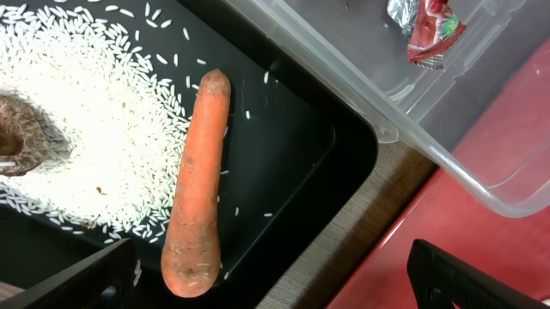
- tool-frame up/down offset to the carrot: 2.4 in down
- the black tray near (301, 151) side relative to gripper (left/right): Right
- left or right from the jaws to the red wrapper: Right
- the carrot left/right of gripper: Left
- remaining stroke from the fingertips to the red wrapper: 4.0 in
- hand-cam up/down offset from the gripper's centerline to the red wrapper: 2.7 in up
